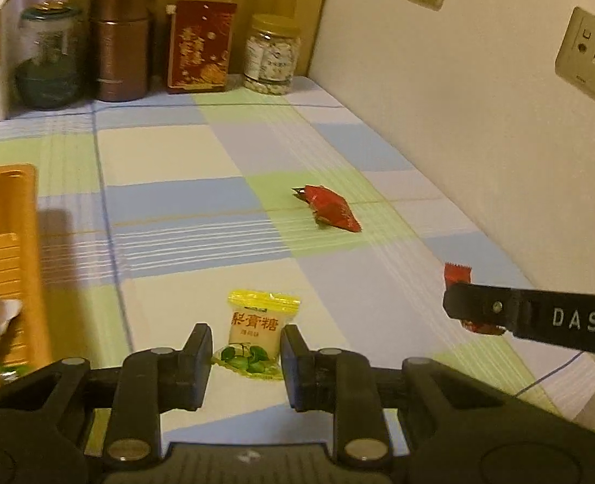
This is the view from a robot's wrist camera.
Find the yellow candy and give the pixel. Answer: x=259, y=334
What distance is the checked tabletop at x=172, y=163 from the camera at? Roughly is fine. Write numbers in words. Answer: forty-nine centimetres
